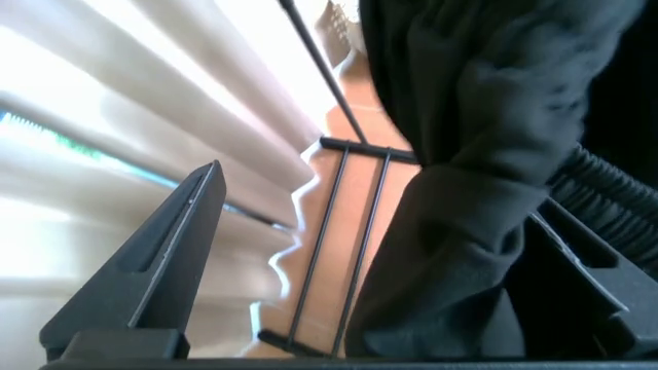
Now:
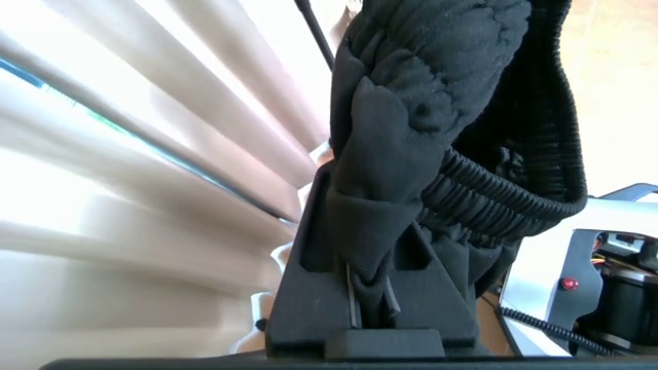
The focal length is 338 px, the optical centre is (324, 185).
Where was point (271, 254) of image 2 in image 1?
[269, 262]
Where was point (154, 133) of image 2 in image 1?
[130, 151]
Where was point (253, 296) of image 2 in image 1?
[251, 306]
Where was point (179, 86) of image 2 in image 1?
[155, 97]
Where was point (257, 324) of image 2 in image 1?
[259, 334]
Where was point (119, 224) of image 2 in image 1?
[100, 252]
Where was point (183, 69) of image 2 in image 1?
[157, 78]
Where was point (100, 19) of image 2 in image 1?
[55, 29]
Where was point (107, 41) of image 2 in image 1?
[67, 54]
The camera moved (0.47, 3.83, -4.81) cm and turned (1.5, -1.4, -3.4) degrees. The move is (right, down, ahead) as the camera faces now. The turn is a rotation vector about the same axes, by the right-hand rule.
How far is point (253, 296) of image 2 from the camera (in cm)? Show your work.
In image 1: (251, 306)
Lens distortion: small
Without the rotation = (251, 306) rotated by (-1.5, 1.4, 3.4) degrees = (252, 311)
Disparity in y = 311 - 296 = 15 px
Pixels from centre = 311 - 185 = 126 px
Depth = (focal length · move down - pixels from centre · move ahead) / disparity = (338 · 3.83 - 126 · (-4.81)) / 15 = (1294.54 - (-606.06)) / 15 = 1900.6 / 15 = 126.7 cm
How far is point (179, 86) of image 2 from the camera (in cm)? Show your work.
In image 1: (155, 97)
Lens distortion: small
Without the rotation = (155, 97) rotated by (-1.5, 1.4, 3.4) degrees = (171, 98)
Disparity in y = 98 - 86 = 12 px
Pixels from centre = 98 - 185 = -87 px
Depth = (focal length · move down - pixels from centre · move ahead) / disparity = (338 · 3.83 - (-87) · (-4.81)) / 12 = (1294.54 - 418.47) / 12 = 876.07 / 12 = 73.0 cm
